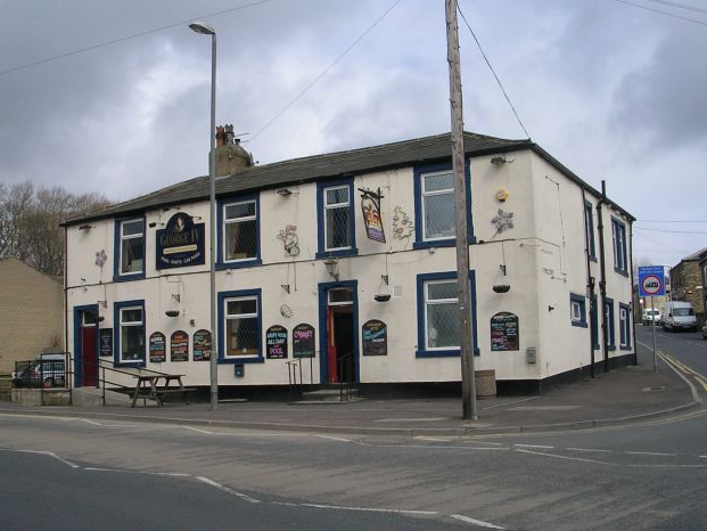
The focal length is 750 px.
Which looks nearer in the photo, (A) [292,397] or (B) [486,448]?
(B) [486,448]

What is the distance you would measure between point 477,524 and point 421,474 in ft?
8.82

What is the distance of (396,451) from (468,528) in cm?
492

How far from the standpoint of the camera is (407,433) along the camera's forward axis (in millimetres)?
13735

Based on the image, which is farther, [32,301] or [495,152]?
[32,301]

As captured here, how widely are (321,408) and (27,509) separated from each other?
38.4 ft

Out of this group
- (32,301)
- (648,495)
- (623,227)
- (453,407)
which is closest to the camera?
(648,495)

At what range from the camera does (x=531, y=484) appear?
8470 mm

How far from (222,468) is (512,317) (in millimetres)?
10989

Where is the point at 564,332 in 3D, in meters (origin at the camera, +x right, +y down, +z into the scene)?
(5.93, 1.88, 21.07)

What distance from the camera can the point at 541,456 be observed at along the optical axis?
1039cm

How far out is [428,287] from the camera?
20767 mm

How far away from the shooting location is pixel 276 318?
22967 millimetres

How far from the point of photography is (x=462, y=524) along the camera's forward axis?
681cm

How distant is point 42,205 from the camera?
55170 mm

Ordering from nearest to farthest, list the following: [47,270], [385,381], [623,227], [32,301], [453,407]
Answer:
1. [453,407]
2. [385,381]
3. [623,227]
4. [32,301]
5. [47,270]

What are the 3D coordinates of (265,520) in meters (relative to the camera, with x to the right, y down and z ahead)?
(-0.84, 2.44, 7.16)

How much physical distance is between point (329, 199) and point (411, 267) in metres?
3.50

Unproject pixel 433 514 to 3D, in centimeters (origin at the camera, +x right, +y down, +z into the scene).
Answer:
(77, 241, 725)

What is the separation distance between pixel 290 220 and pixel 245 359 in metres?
4.60

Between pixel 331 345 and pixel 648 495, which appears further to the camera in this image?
pixel 331 345

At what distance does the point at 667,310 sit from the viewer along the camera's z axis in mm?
63552

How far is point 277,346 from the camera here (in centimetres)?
2284
